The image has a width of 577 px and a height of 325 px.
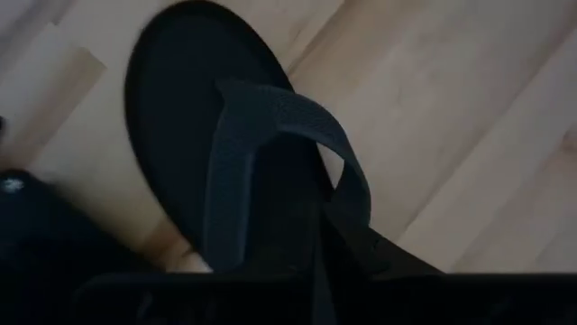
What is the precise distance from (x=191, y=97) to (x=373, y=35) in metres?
0.13

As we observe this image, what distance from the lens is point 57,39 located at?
191 mm

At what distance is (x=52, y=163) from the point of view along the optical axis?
195mm

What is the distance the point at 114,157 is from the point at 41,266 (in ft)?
0.25

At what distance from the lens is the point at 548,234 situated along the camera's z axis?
0.713ft

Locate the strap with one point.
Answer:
(270, 117)

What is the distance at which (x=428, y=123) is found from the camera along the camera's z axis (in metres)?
0.21

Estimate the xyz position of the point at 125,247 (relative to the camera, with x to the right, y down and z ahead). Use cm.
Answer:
(-10.7, 5.3, 18.7)

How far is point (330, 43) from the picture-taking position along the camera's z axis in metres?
0.20

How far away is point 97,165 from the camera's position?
0.20 metres

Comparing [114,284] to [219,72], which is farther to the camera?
[219,72]

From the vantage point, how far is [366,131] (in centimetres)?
20.5

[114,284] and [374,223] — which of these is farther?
[374,223]

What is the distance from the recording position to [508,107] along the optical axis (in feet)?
0.69

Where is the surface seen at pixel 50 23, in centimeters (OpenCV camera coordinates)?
(-15.8, -9.3, 19.0)

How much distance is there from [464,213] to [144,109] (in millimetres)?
232

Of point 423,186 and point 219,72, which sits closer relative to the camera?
point 219,72

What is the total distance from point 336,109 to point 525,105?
0.455ft
